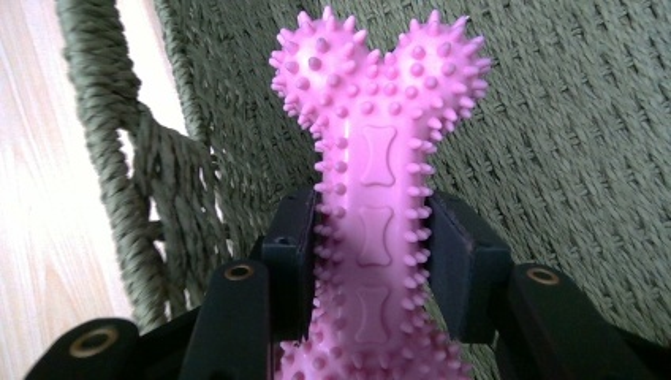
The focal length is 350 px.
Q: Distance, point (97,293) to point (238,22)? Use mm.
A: Best guess: 189 mm.
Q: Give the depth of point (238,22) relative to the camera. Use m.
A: The depth is 0.201 m.
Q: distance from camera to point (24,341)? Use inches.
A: I'd say 8.8 in.
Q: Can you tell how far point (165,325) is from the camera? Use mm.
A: About 63 mm from the camera.
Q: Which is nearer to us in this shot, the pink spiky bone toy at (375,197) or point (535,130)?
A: The closer one is the pink spiky bone toy at (375,197).
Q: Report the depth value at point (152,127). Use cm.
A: Looks like 9.4 cm.
